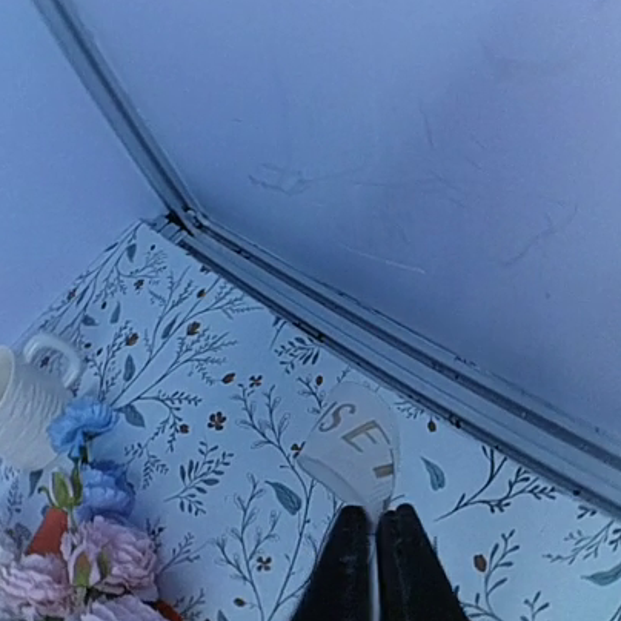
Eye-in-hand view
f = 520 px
in the photo, does the cream mug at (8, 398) have to go down or up to get to the bouquet? Down.
From the camera's view, is the gripper positioned to the right of the cream mug? Yes.
Is rightward gripper motion going to take it toward the bouquet? No.
With respect to the camera, is the bouquet moved farther or closer when it's brought to the cream mug? Farther.
